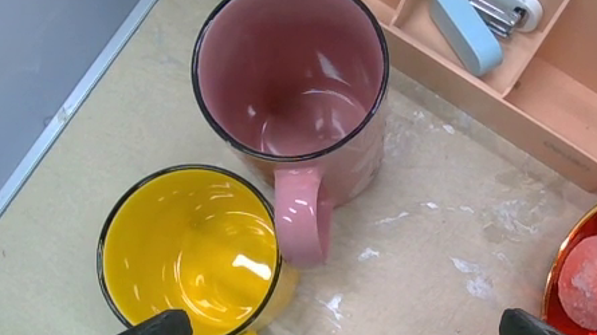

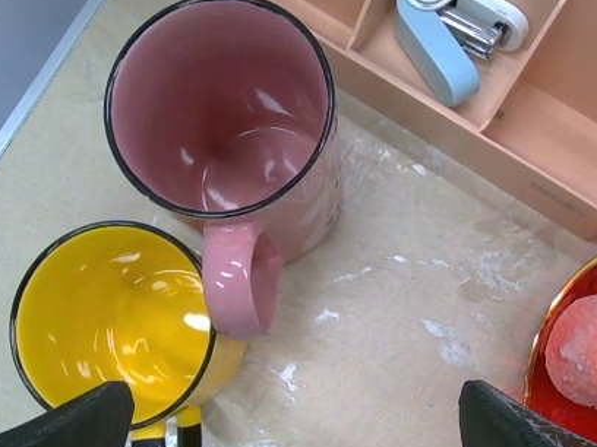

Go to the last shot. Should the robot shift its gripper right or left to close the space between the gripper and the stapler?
right
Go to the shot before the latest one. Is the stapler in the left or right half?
right
